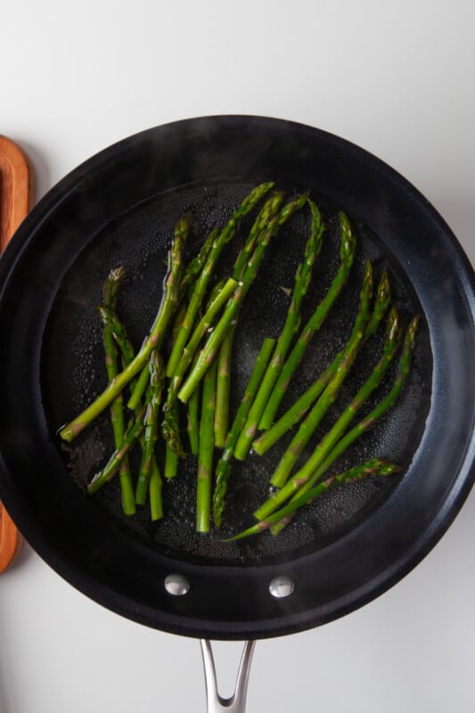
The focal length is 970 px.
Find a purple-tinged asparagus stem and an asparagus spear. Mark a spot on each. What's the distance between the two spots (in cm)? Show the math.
Purple-tinged asparagus stem: at (284, 334), depth ≈ 58.5 cm
Asparagus spear: at (231, 331), depth ≈ 59.0 cm
Offset in the image plane ≈ 3.2 cm
Depth offset = 59.0 - 58.5 = 0.5 cm
Total distance = √(offset in the image plane² + depth offset²) = √(3.2² + 0.5²) = 3.2 cm
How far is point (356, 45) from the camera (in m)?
0.612
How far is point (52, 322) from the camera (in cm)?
59.6
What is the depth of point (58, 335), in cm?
59.7
